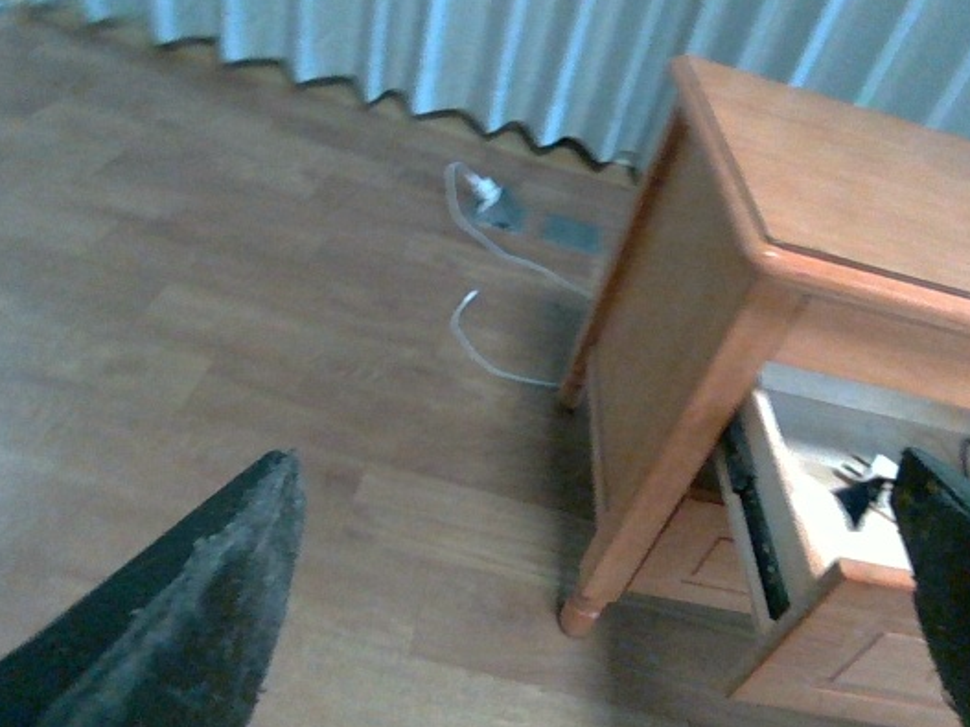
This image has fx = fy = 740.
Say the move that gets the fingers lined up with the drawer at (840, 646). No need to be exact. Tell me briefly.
I'd say 182 millimetres right and 303 millimetres down.
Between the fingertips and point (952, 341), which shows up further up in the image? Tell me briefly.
In the image, point (952, 341) appears further up.
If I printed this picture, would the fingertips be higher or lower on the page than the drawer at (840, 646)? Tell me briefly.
In the picture, the fingertips appear higher than the drawer at (840, 646).
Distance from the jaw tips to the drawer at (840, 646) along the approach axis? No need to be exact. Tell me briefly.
Looks like 201 millimetres.
